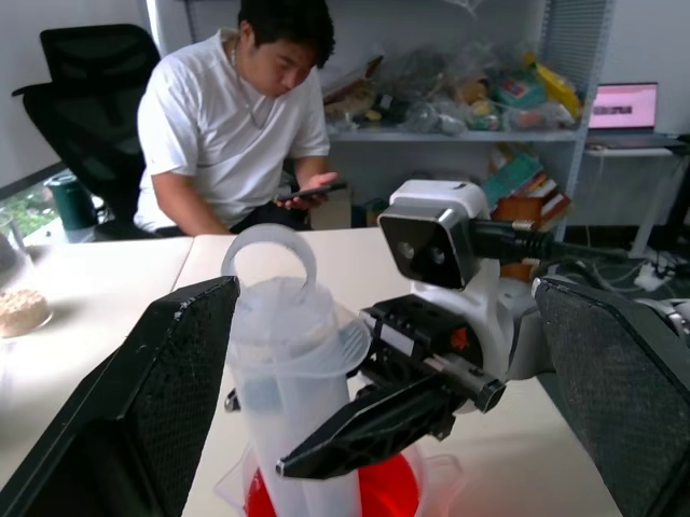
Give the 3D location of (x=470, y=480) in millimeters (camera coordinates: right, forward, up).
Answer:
(92, 307, -162)

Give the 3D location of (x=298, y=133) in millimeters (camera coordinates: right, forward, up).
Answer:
(-129, 1176, 352)

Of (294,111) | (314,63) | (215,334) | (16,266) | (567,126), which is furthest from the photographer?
(567,126)

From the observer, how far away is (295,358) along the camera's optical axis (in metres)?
0.15

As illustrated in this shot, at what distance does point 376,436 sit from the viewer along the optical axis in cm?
15.3

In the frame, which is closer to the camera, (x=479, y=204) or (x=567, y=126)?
(x=479, y=204)

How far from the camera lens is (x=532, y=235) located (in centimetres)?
17.3

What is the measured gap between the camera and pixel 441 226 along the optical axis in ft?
0.60

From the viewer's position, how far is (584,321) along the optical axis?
8.2cm

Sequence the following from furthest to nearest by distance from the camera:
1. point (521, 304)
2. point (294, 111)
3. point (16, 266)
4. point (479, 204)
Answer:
point (294, 111), point (16, 266), point (521, 304), point (479, 204)

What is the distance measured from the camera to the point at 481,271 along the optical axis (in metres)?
0.20

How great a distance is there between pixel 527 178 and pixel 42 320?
4.711 ft

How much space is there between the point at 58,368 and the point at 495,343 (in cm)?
41.4

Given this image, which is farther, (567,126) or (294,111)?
(567,126)

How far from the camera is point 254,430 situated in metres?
0.16

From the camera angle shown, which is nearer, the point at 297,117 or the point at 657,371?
the point at 657,371

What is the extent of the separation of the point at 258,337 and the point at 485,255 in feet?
0.35

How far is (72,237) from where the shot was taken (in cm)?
137.4

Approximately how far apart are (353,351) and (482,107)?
1525 millimetres

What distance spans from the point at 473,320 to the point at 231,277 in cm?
14.6

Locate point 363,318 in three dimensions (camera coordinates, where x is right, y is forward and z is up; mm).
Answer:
(10, 217, -30)

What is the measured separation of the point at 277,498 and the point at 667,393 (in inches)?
6.43

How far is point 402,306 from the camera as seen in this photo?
217 millimetres
